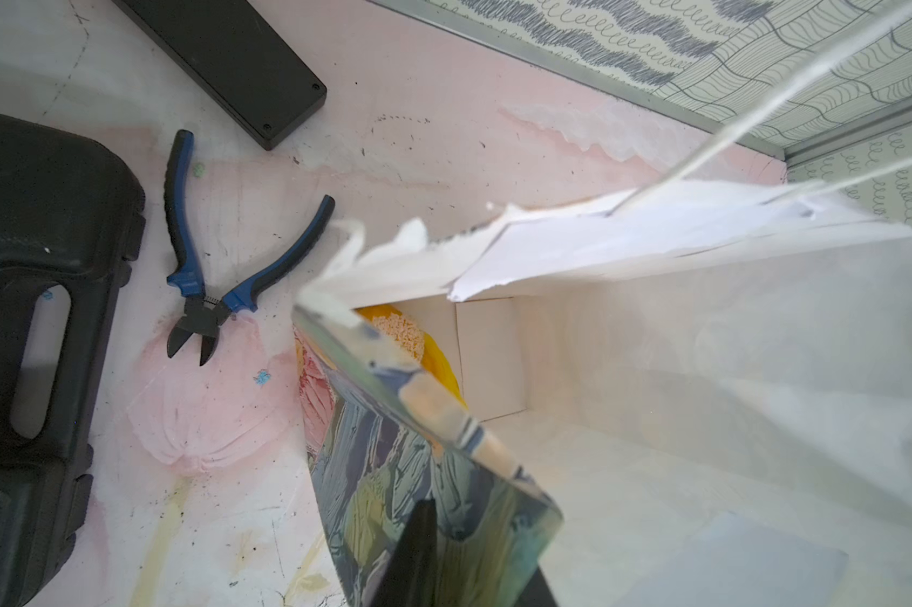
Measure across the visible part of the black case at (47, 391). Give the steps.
Real span: about 22.3 cm
Endpoints: (47, 128), (47, 581)
Apparent span = 581 - 128 = 453 px
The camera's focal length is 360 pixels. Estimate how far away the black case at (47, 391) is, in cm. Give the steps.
Depth = focal length * real span / apparent span = 360 * 22.3 / 453 = 17.7 cm
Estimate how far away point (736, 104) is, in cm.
54.9
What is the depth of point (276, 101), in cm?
27.5
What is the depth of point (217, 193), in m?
0.271
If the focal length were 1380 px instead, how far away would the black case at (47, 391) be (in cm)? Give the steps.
Depth = focal length * real span / apparent span = 1380 * 22.3 / 453 = 67.9 cm
